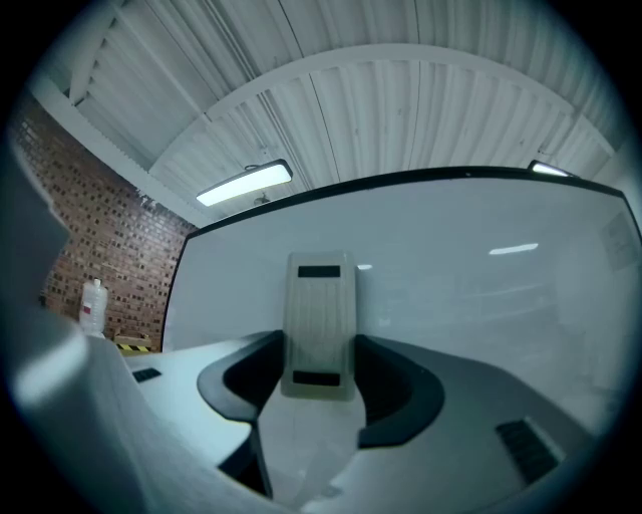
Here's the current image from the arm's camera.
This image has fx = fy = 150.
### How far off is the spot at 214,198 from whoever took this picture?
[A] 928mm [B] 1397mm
B

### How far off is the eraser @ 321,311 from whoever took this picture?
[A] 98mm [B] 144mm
A

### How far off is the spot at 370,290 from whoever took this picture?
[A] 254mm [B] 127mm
B

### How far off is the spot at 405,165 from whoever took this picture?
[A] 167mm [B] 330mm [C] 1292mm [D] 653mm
C

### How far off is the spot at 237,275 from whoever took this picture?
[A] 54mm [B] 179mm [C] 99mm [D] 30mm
B

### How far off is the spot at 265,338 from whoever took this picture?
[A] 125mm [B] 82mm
B

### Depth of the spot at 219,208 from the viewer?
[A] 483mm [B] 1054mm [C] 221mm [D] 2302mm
D

